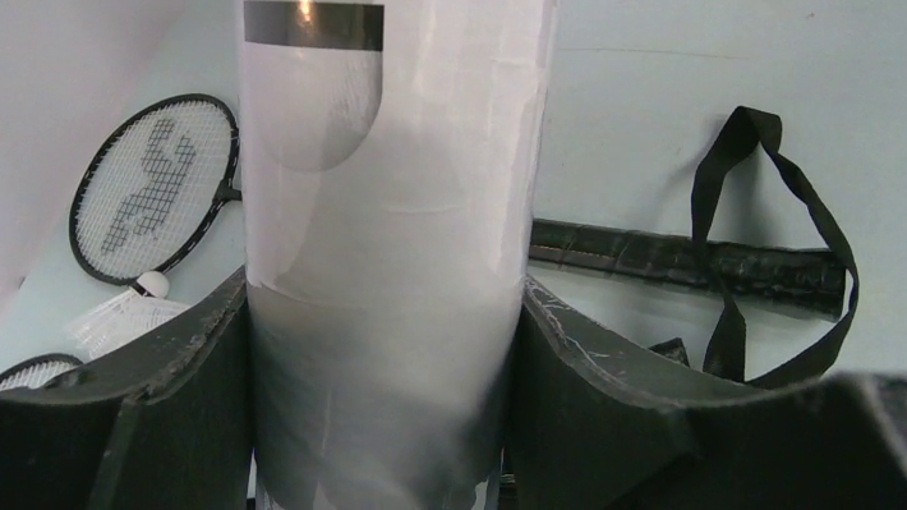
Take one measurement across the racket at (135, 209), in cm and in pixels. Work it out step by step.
Actual size ≈ 21.3 cm
Edge pixels: (82, 268), (228, 109)
Apparent size = √((228 − 82)² + (268 − 109)²) = 216 px
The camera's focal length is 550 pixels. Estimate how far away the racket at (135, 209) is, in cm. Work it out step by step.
Distance from the camera = focal length × actual size / apparent size = 550 × 21.3 / 216 = 54.2 cm
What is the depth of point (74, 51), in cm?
60.2
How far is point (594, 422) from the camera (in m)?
0.07
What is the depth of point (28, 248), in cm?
60.1
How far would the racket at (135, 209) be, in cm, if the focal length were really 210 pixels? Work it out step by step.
Distance from the camera = focal length × actual size / apparent size = 210 × 21.3 / 216 = 20.7 cm
